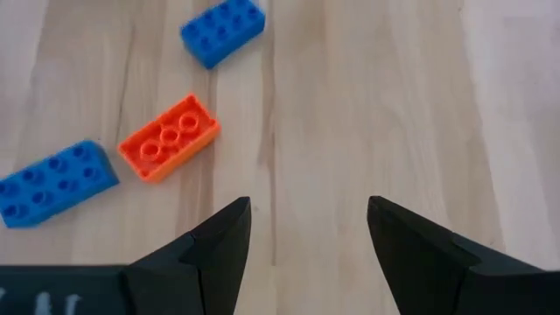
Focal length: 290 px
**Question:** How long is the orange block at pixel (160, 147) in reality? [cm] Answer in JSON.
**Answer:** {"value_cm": 6}

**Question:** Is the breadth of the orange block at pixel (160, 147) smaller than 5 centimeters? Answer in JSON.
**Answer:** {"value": true}

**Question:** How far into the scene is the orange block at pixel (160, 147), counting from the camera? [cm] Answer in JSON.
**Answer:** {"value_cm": 19}

